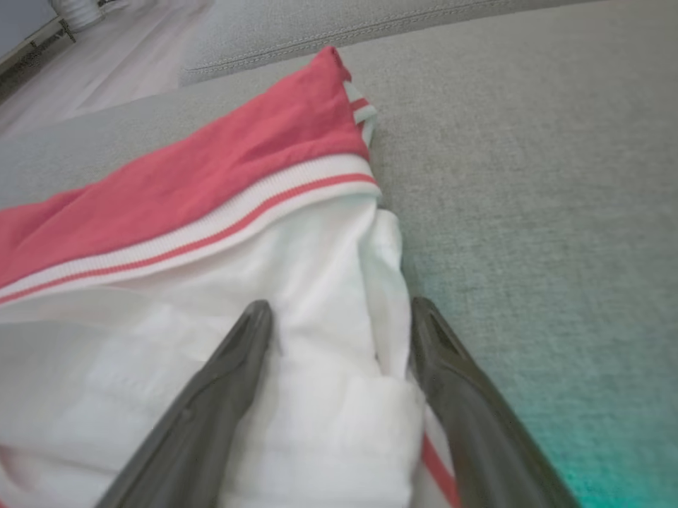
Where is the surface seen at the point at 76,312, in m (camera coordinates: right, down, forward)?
(-0.080, 0.018, 0.103)

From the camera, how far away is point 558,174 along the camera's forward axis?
4.46 inches

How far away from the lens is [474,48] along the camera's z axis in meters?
0.191

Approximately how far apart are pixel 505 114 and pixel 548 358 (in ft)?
0.330

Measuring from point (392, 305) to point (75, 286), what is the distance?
9.8 cm

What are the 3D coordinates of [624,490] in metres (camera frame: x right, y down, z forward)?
(0.054, 0.045, 0.061)

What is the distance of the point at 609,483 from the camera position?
0.062m

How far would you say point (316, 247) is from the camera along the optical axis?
0.105 metres

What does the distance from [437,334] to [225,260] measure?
0.066m

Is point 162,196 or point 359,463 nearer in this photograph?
point 359,463

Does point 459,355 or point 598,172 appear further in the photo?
point 598,172

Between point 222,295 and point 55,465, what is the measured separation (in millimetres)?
60

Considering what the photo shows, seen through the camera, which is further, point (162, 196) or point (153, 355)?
point (162, 196)

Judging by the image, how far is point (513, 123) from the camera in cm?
13.5

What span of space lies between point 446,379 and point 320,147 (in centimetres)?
8.1

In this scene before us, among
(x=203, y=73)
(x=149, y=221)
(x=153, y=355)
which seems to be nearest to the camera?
(x=153, y=355)

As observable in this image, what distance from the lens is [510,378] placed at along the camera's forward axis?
77mm

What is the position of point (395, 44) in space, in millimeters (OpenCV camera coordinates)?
(35, -130, 225)

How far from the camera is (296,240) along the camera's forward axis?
106mm

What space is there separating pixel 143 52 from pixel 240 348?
84.88 inches

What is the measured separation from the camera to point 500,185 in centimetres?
11.5

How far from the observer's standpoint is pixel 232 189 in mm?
115

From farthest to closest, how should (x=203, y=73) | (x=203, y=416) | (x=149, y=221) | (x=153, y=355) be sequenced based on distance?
1. (x=203, y=73)
2. (x=149, y=221)
3. (x=153, y=355)
4. (x=203, y=416)
